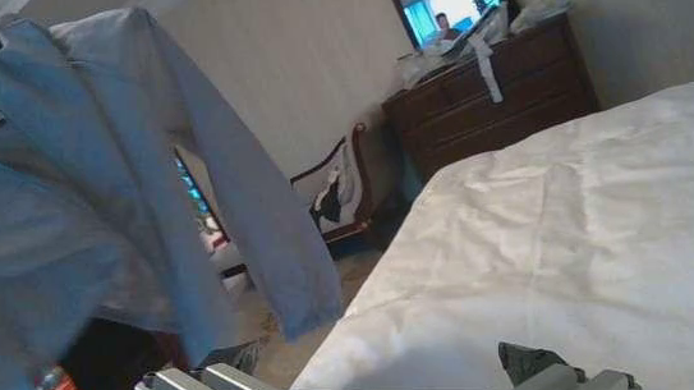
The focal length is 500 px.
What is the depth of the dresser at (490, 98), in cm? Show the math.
Real size ≈ 114.0 cm
Endpoints: (399, 135), (582, 61)
Size in pixels = √((582 - 399)² + (135 - 61)²) = 197 px
Distance = focal length · real size / size in pixels = 500 · 114.0 / 197 = 289.3 cm
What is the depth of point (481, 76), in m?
2.950
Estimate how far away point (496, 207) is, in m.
1.163
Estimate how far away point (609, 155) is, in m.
1.128
